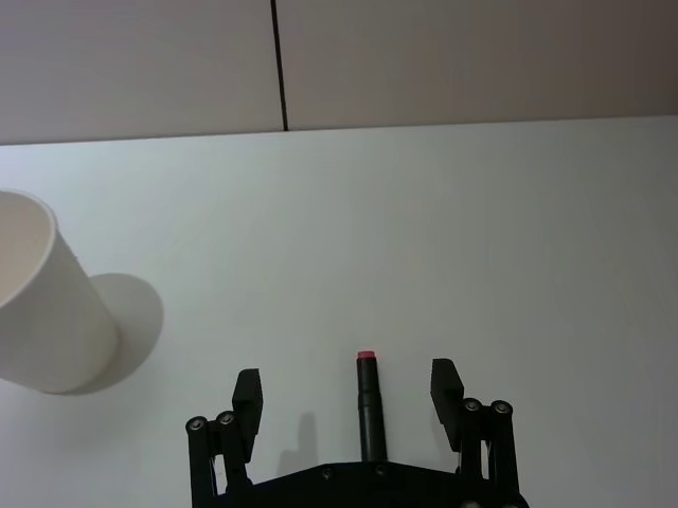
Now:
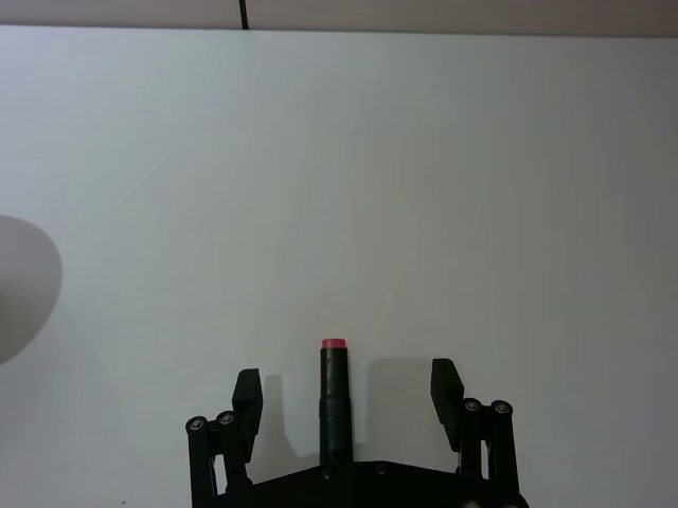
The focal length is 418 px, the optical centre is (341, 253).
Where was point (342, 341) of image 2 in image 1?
[372, 352]
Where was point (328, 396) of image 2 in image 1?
[366, 391]
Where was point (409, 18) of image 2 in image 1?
[415, 111]
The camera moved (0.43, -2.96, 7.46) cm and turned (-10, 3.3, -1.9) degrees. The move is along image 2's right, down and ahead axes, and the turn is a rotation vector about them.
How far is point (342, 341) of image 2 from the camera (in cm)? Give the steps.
Same point in image 1: (372, 352)
Lens distortion: small
With the camera's turn undone = (372, 352) rotated by (10, -3.3, 1.9) degrees = (345, 278)
Disparity in y = 278 - 341 = -63 px
Pixels from centre = 278 - 253 = 25 px
Depth = (focal length × move down - pixels from centre × move ahead) / disparity = (418 × (-2.96) - 25 × 7.46) / (-63) = (-1237.28 - 186.5) / (-63) = -1423.78 / (-63) = 22.6 cm
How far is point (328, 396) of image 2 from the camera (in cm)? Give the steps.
Same point in image 1: (366, 391)
Lens distortion: small
With the camera's turn undone = (366, 391) rotated by (10, -3.3, 1.9) degrees = (338, 314)
Disparity in y = 314 - 396 = -82 px
Pixels from centre = 314 - 253 = 61 px
Depth = (focal length × move down - pixels from centre × move ahead) / disparity = (418 × (-2.96) - 61 × 7.46) / (-82) = (-1237.28 - 455.06) / (-82) = -1692.34 / (-82) = 20.6 cm
